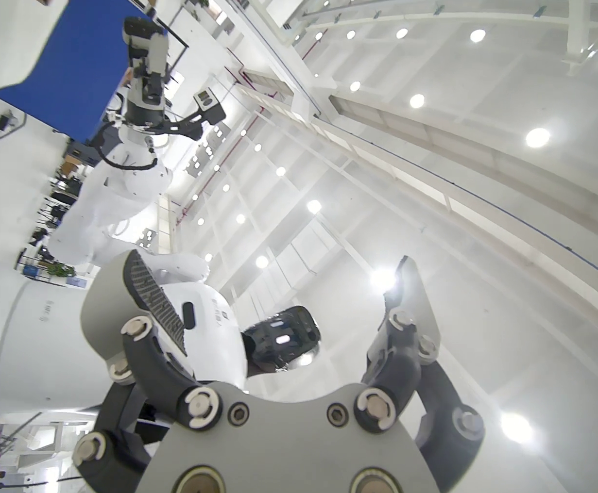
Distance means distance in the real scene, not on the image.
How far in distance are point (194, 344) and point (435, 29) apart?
681.2 cm

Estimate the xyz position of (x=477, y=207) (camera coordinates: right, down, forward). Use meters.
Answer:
(2.282, -0.501, 2.985)

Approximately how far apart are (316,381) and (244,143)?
25.653 ft

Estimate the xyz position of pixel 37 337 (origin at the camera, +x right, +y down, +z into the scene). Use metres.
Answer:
(-0.378, 0.131, 0.287)

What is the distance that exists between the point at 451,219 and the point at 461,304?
126.1cm

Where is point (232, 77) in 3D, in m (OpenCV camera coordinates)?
(-2.155, -5.486, 7.383)

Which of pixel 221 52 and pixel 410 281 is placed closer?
pixel 410 281

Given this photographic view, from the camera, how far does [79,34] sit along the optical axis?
2.497ft

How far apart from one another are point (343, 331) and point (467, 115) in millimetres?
4005

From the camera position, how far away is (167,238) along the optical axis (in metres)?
7.938

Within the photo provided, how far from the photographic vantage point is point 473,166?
12.041ft

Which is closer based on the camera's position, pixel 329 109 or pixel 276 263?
pixel 276 263

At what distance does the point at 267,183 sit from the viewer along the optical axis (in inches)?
269.10

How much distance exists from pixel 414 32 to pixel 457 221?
4429 millimetres

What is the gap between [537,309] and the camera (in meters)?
2.674

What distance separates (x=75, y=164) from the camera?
444.5 cm

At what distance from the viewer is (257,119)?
8.335m

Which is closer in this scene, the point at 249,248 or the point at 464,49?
the point at 464,49

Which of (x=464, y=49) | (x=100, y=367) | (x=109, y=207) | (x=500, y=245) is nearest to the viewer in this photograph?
(x=100, y=367)

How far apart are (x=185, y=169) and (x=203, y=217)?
1859 millimetres

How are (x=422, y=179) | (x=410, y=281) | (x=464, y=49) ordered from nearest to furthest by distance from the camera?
(x=410, y=281)
(x=422, y=179)
(x=464, y=49)

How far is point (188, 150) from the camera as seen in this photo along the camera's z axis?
7894 millimetres

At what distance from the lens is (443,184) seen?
3.399m
